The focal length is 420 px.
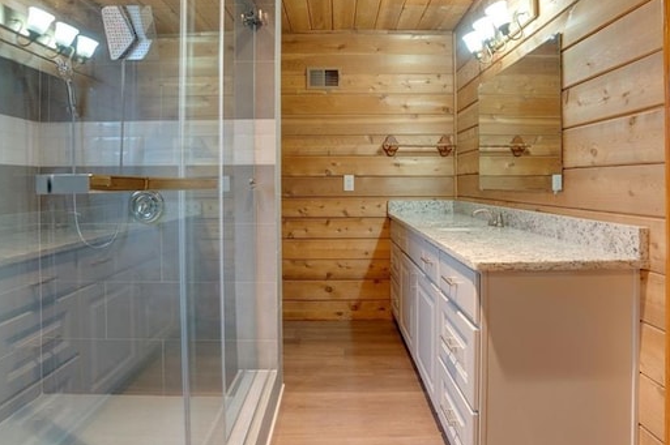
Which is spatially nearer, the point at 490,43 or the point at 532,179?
the point at 532,179

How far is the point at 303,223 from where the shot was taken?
3.43 m

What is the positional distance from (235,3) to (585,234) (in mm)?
1859

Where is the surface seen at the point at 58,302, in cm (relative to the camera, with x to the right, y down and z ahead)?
(-123, 35, 191)

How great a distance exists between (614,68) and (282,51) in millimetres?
2530

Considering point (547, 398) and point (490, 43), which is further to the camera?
point (490, 43)

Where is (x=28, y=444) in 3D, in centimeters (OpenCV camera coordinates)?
(-118, 86, 168)

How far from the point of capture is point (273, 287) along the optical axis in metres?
2.24

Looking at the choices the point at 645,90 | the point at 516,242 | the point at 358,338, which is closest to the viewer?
the point at 645,90

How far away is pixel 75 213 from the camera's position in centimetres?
197

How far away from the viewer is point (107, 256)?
2028 millimetres

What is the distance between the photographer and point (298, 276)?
3.45 m

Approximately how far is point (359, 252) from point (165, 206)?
6.42 ft

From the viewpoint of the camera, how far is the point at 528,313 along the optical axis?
1.35m

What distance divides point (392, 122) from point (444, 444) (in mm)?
2333

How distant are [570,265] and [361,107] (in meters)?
2.35

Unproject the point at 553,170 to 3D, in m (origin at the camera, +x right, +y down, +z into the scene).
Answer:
(1.00, -0.24, 1.86)

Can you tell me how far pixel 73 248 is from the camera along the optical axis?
6.37 ft

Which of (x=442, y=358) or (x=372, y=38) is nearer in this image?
(x=442, y=358)

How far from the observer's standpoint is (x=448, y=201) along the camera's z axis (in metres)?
3.36

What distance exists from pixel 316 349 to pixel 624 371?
193 cm

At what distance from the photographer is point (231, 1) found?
192 cm

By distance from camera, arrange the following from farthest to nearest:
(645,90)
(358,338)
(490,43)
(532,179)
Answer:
(358,338)
(490,43)
(532,179)
(645,90)
